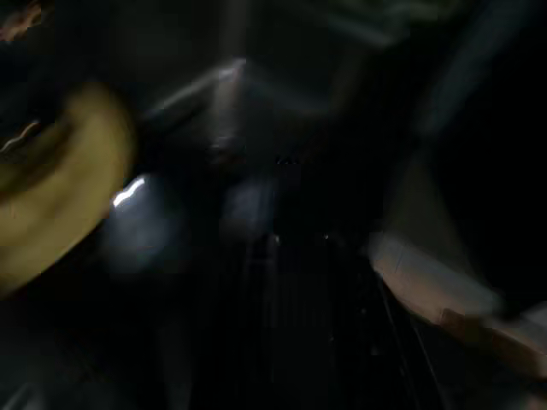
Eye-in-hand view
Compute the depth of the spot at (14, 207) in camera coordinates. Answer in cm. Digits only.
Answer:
19
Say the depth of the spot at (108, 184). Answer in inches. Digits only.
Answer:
8
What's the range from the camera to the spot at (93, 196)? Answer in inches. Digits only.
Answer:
8
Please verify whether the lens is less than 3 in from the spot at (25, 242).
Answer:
no
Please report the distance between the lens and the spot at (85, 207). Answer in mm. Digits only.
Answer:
202
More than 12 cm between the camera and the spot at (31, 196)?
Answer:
yes
